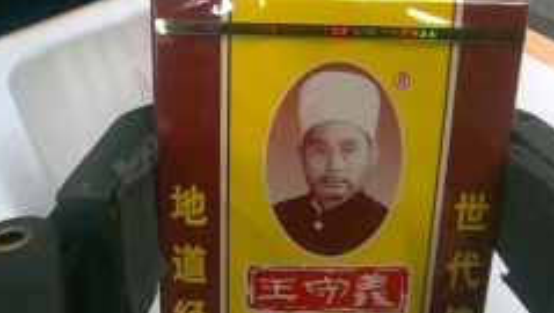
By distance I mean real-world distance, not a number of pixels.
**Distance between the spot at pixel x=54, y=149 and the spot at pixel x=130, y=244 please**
23.0 cm

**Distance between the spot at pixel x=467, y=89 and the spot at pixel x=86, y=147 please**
27.8 cm

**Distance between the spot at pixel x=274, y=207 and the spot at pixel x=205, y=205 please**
1.1 cm

